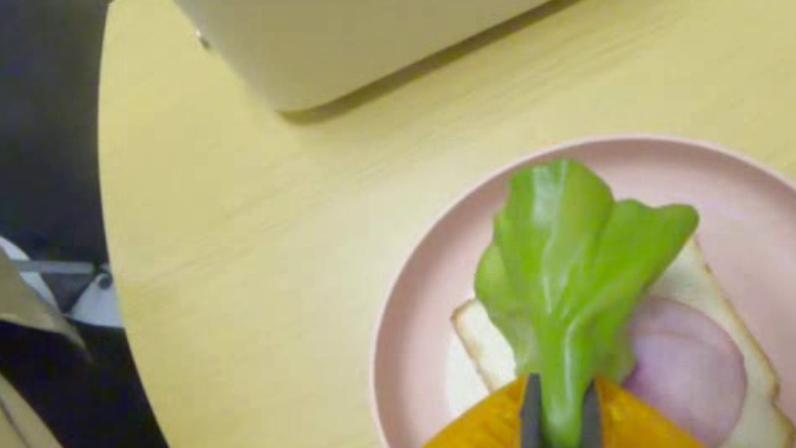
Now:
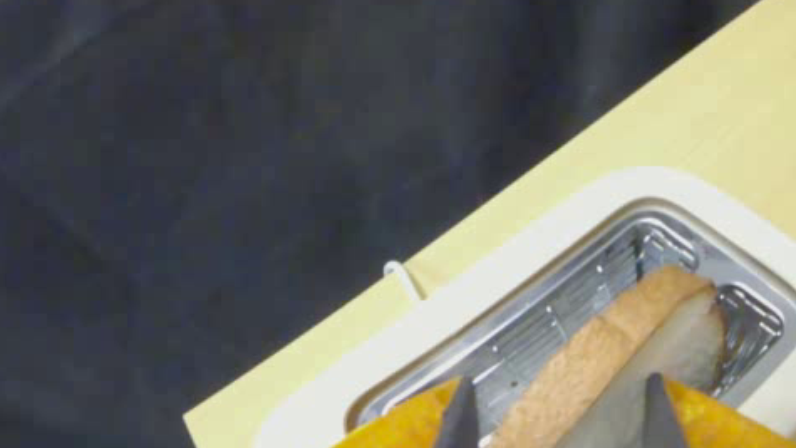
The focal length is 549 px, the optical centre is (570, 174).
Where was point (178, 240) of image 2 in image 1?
out of view
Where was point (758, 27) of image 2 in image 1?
out of view
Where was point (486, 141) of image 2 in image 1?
out of view
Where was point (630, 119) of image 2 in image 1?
out of view
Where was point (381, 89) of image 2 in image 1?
out of view
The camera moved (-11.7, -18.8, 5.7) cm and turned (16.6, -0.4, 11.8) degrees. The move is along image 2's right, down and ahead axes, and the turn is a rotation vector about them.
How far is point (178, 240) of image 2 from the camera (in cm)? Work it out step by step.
Match in image 1: out of view, so can't triangulate
Estimated depth ≈ 51.8 cm
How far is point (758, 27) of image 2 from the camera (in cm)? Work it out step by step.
Match in image 1: out of view, so can't triangulate
Estimated depth ≈ 53.0 cm
